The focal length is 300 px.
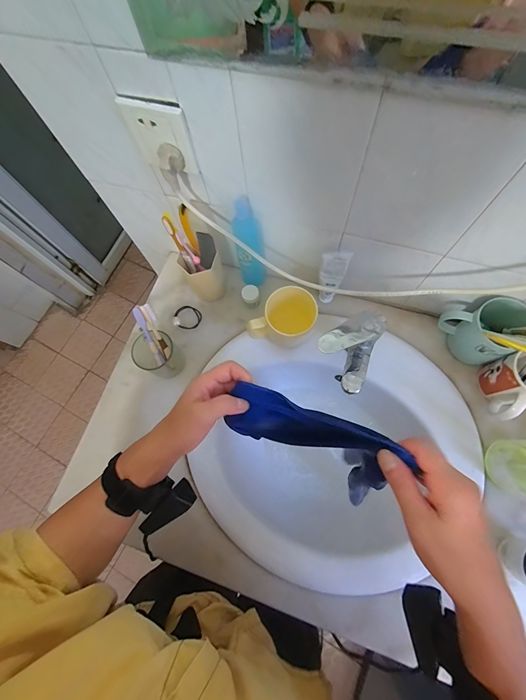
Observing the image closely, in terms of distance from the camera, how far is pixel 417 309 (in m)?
0.589

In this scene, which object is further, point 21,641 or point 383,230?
point 383,230

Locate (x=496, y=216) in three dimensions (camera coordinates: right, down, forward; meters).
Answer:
(0.276, -0.159, 0.357)

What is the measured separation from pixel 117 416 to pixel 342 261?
507mm

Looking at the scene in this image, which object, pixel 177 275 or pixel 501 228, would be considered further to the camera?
pixel 177 275

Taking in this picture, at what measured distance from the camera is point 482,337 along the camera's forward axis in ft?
1.566

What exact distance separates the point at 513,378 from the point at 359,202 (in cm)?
35.9

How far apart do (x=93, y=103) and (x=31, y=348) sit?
1.442m

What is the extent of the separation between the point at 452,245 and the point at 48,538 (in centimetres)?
60.1

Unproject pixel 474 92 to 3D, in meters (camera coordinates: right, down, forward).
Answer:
(0.179, -0.218, 0.255)

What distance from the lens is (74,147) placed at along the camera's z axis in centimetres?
47.9

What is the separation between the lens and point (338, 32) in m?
0.247

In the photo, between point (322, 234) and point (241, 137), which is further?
point (322, 234)

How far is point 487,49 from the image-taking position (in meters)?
0.230

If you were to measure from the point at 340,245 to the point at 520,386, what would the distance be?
13.83 inches

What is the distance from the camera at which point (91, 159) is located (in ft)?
1.633

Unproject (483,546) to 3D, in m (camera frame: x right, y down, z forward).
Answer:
(0.162, 0.145, 0.221)

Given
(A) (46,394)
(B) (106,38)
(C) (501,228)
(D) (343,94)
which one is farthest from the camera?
(A) (46,394)

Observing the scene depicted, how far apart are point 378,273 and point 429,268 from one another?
7.8 centimetres

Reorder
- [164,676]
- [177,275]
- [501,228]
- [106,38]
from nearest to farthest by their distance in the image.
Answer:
1. [164,676]
2. [106,38]
3. [501,228]
4. [177,275]

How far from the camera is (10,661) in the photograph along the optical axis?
228mm

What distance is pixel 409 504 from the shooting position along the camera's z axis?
0.242 metres

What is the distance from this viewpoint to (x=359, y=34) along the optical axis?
9.60 inches
